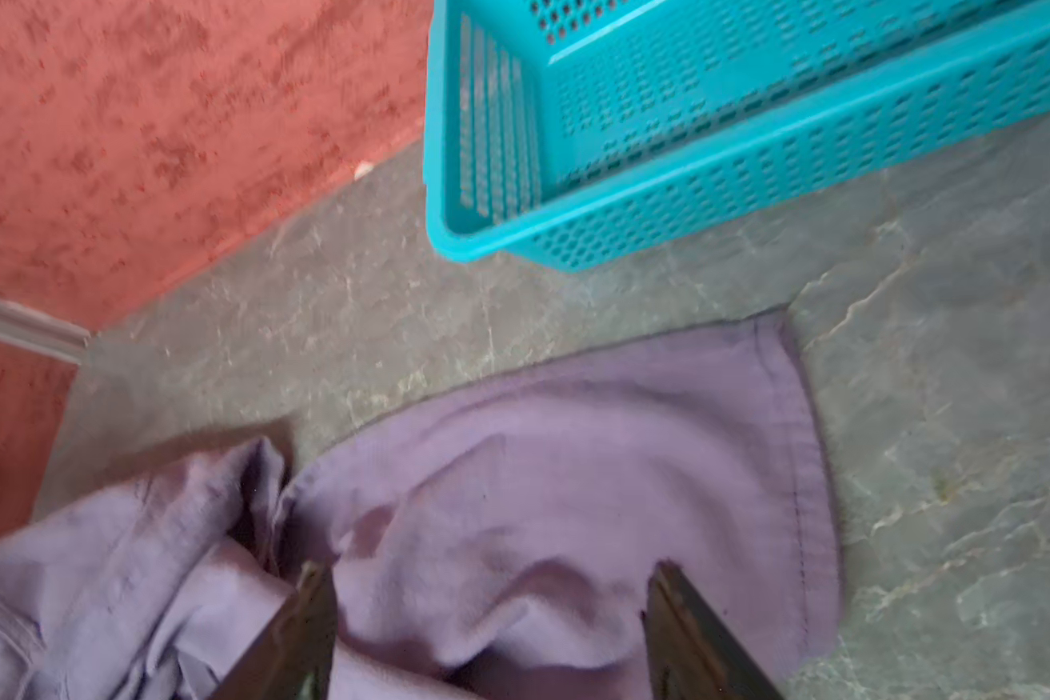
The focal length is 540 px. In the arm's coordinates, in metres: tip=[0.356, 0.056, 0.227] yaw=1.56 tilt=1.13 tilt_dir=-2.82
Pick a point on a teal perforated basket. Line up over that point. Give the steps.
Teal perforated basket: at (750, 14)
Where the gripper would land: (749, 642)
Offset right in the picture ≈ 0.087 m
Offset up in the picture ≈ 0.345 m
Picture right, in the arm's axes = (cos(yaw), sin(yaw)) = (cos(1.56), sin(1.56)) = (0.011, 1.000)
Picture up, in the arm's axes = (-sin(yaw), cos(yaw)) = (-1.000, 0.011)
Move = offset right × picture right + offset up × picture up = 0.087 × (0.011, 1.000) + 0.345 × (-1.000, 0.011) = (-0.344, 0.091) m
New position = tip + move = (0.356, 0.056) + (-0.344, 0.091) = (0.012, 0.147) m
Length of the move = √((-0.344)² + 0.091²) = 0.356 m
Lined up to begin with (within 0.02 m)? 0.356 ≥ 0.02, so no
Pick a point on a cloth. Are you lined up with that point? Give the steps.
Cloth: at (494, 517)
Where the gripper would land: (749, 642)
Offset right in the picture ≈ -0.132 m
Offset up in the picture ≈ 0.063 m
Picture right, in the arm's axes = (cos(yaw), sin(yaw)) = (cos(1.56), sin(1.56)) = (0.011, 1.000)
Picture up, in the arm's axes = (-sin(yaw), cos(yaw)) = (-1.000, 0.011)
Move = offset right × picture right + offset up × picture up = -0.132 × (0.011, 1.000) + 0.063 × (-1.000, 0.011) = (-0.064, -0.131) m
New position = tip + move = (0.356, 0.056) + (-0.064, -0.131) = (0.292, -0.075) m
Length of the move = √((-0.064)² + (-0.131)²) = 0.146 m
Lined up (within 0.02 m)? 0.146 ≥ 0.02, so no
